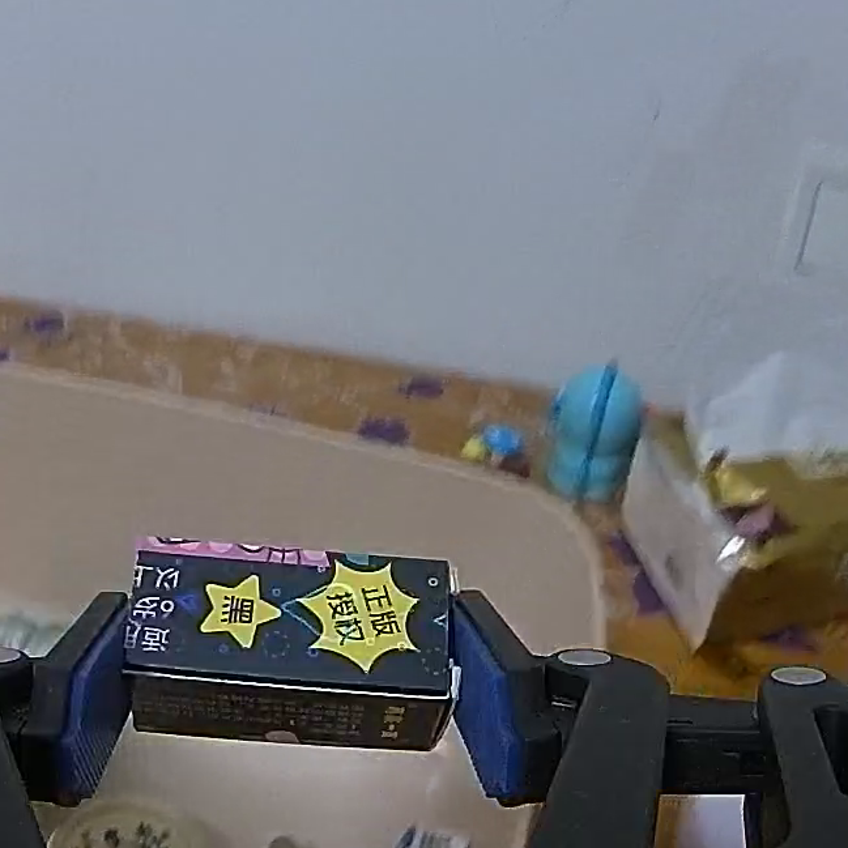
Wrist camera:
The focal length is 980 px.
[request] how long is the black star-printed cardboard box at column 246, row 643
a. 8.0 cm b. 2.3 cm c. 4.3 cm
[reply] c
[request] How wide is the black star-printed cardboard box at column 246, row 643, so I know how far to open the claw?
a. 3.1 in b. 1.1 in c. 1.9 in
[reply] b
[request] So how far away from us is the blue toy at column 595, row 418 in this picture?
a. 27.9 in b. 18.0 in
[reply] b
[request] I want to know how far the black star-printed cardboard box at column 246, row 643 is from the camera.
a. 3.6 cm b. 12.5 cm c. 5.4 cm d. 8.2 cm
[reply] b
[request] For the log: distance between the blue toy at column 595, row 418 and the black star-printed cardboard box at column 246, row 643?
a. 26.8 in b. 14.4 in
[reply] b
